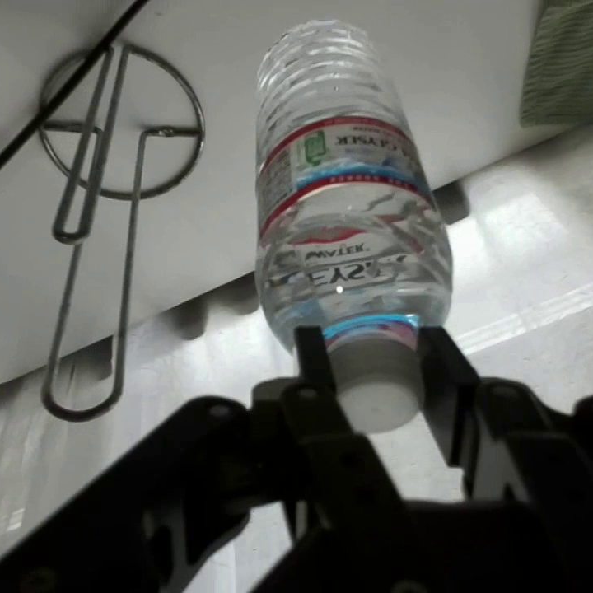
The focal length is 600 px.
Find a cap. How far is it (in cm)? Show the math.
Position in the image: (375, 361)
Edges: (370, 339), (387, 430)
Size in the image = sqrt((387 - 370)^2 + (430 - 339)^2) = 93 px
Physical size ≈ 2.5 cm
Distance from the camera = focal length * physical size / size in the image = 600 * 2.5 / 93 = 16.1 cm
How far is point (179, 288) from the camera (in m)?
0.59
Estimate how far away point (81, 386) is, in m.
0.62
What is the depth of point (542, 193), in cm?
49.0
